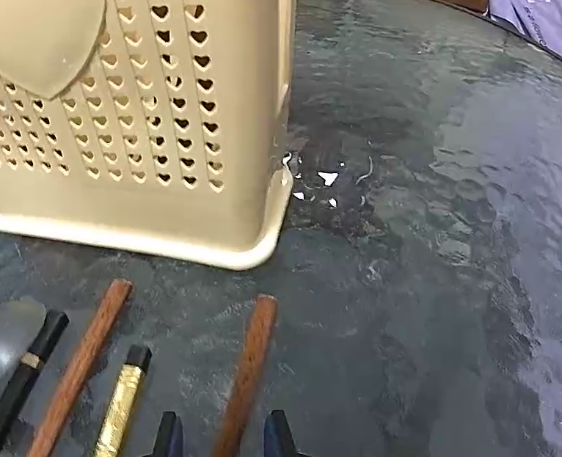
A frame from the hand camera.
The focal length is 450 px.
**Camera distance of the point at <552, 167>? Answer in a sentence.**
The point at <552, 167> sits about 9.3 inches away.

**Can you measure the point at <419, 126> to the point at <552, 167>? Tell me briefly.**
Looks like 3.4 inches.

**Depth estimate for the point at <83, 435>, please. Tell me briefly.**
Maybe 4.7 inches.

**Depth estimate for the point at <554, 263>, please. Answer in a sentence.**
Its depth is about 7.1 inches.

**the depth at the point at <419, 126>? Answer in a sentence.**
The depth is 9.8 inches.

